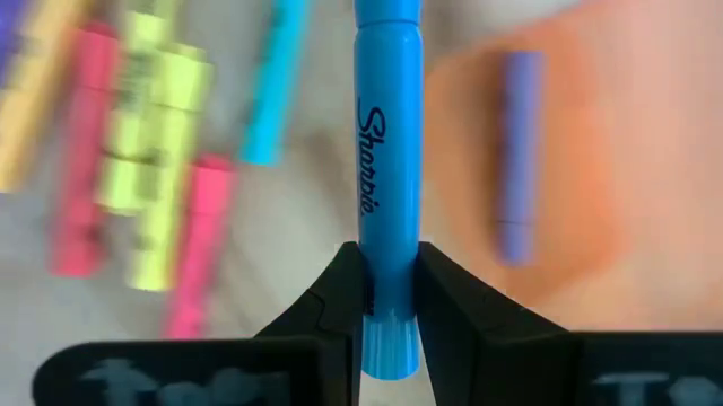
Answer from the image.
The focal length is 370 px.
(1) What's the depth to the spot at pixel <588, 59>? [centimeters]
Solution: 21.1
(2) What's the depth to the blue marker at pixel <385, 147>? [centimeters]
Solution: 8.9
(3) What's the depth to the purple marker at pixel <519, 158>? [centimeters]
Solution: 21.8
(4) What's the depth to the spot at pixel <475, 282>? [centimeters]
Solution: 7.9
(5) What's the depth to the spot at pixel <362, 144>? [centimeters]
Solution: 9.2
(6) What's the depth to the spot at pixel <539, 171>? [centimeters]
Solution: 22.6
